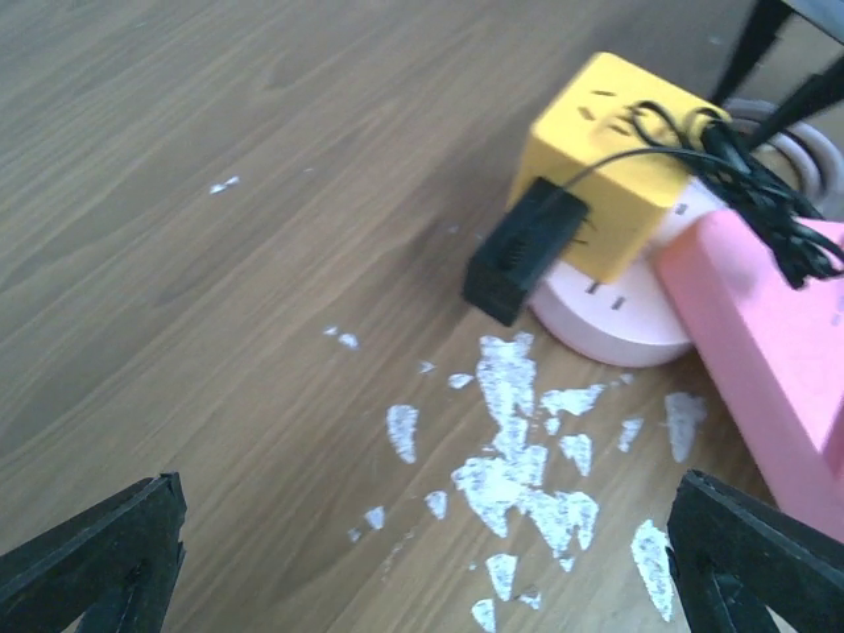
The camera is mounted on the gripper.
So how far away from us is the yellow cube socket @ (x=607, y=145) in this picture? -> 19.1 centimetres
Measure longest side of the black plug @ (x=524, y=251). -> 5.7 centimetres
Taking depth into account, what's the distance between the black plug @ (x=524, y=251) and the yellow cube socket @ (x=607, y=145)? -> 5.0 centimetres
